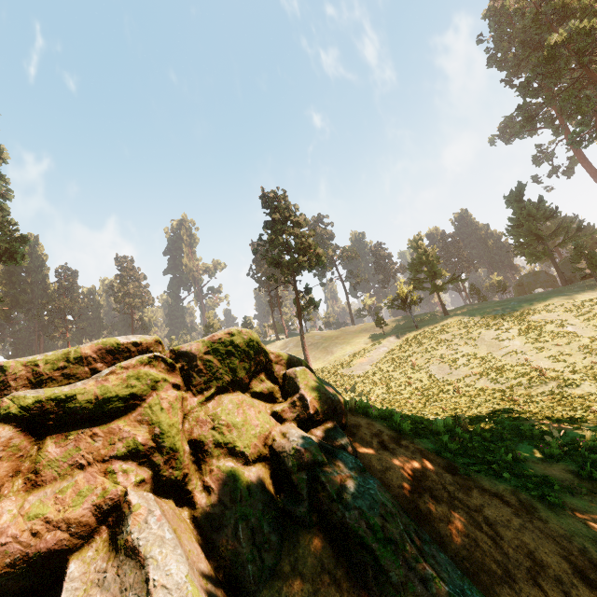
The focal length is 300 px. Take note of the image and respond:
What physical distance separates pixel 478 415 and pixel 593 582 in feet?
32.8

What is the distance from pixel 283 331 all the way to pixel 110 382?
74947 millimetres

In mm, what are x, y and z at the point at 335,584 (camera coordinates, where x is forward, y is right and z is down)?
(3982, 492, 3814)

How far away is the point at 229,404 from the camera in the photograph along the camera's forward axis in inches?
220

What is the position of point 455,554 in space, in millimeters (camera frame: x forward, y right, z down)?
(4758, 2505, 4081)

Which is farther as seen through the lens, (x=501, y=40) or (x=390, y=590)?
(x=501, y=40)

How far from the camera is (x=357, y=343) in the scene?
43.5m

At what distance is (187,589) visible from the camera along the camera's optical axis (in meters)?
3.12

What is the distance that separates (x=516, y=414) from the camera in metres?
13.9

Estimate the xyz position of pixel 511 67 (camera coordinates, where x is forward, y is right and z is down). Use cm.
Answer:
(4953, 3537, -3831)

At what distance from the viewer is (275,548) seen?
423 centimetres

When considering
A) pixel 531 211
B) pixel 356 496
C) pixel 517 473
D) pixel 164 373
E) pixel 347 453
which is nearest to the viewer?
pixel 356 496

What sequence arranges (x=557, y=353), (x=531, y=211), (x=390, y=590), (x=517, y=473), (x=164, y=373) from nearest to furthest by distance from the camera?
(x=390, y=590)
(x=164, y=373)
(x=517, y=473)
(x=557, y=353)
(x=531, y=211)

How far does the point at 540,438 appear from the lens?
10.8m

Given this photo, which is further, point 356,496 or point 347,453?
point 347,453

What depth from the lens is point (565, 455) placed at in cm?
952

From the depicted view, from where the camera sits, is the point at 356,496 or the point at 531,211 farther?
the point at 531,211

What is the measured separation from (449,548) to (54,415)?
21.0 ft

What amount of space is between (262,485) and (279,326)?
7505cm

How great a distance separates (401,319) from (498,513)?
5004cm

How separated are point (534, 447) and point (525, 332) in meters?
19.9

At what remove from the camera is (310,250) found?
34.7 metres

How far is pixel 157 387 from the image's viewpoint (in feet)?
16.0
